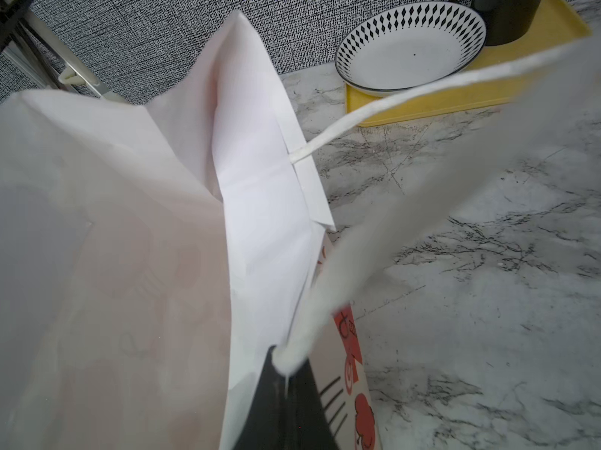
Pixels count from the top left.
Q: How far away does the surface at [173, 21] sit from the point where this was shot, in centimeters? Leave out the unit.
A: 47.6
Q: Determine whether the surface at [468, 362] is positioned farther from the camera than the surface at [405, 291]. (yes/no)
A: no
Q: Compared to the surface at [511, 257], how much farther from the lens is the surface at [376, 77], in centimeters? Leave out the unit.
A: 15.4
Q: Can you tell me which is farther away, the surface at [391, 83] or the surface at [163, 61]?
A: surface at [163, 61]
Q: Could you work out the distance between the surface at [405, 291] and the surface at [173, 21], in centimeters? Leave out the unit.
A: 60.9
